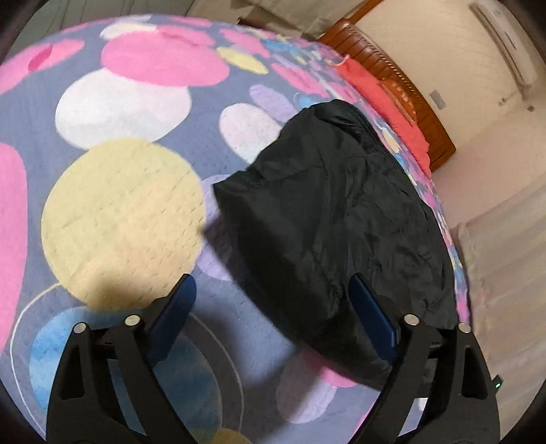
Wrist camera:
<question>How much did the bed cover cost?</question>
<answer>The photo can't tell us what it cost.</answer>
<question>The spot at (153, 309) and the spot at (272, 379): which is further from the camera?</question>
<answer>spot at (272, 379)</answer>
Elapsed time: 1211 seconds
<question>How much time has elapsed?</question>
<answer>1211 seconds have elapsed.</answer>
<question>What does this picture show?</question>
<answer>A dark, bulky piece of fabric that looks like a garment lies on a bed with a colourful spotted cover, with dark gripper fingers in the foreground.</answer>
